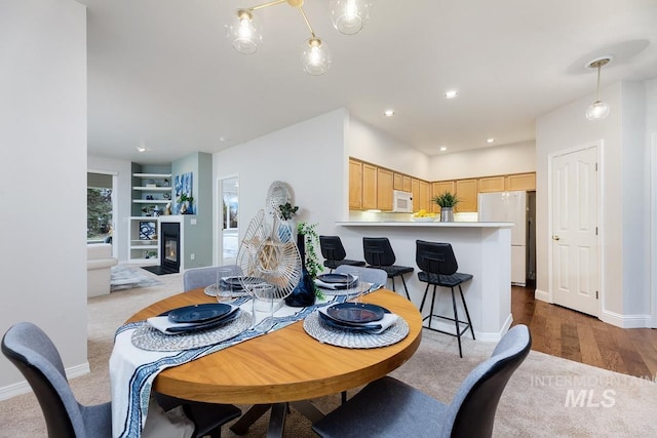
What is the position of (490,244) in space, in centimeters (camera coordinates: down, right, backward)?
(24, 150, -259)

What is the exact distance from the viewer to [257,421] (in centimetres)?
156

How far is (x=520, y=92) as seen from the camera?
3.27 metres

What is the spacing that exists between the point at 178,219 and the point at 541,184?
6.63 m

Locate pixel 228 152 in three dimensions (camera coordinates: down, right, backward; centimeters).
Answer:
(-139, -209, -582)

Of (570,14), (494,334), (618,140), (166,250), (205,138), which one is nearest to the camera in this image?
(570,14)

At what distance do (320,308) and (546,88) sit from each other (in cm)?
369

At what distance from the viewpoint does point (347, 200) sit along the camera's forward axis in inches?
150

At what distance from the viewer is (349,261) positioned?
3.33m

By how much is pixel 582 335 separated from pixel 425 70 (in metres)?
3.03

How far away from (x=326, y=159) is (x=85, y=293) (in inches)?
115

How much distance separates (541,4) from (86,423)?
3.31 m

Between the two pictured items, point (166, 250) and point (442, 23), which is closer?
point (442, 23)

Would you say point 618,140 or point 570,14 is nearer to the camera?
point 570,14

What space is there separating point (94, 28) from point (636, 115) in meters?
5.21

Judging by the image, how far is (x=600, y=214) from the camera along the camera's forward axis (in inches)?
126

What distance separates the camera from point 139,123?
431 centimetres

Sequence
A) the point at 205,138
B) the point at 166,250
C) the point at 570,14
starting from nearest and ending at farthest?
1. the point at 570,14
2. the point at 205,138
3. the point at 166,250

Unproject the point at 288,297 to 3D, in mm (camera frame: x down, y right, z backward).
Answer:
(356, -178, -1258)

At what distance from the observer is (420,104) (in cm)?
360

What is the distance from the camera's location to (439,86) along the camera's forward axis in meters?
3.13

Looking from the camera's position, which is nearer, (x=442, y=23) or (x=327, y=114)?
(x=442, y=23)

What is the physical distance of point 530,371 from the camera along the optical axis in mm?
2055
